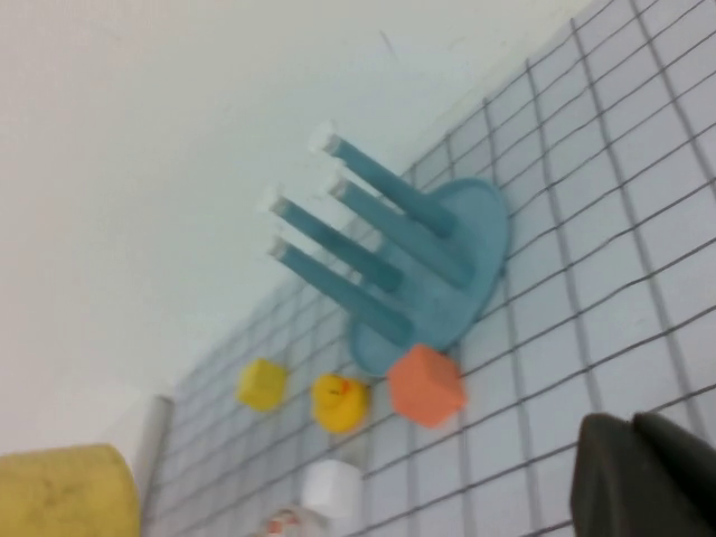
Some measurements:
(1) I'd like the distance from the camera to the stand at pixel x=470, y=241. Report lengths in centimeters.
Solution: 49.7cm
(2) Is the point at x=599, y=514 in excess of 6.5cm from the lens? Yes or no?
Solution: Yes
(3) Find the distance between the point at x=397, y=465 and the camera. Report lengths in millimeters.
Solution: 445mm
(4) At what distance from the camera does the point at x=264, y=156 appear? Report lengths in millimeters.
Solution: 637mm
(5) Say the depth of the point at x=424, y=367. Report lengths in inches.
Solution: 16.6in
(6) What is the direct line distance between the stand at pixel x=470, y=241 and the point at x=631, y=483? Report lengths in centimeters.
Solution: 41.6cm
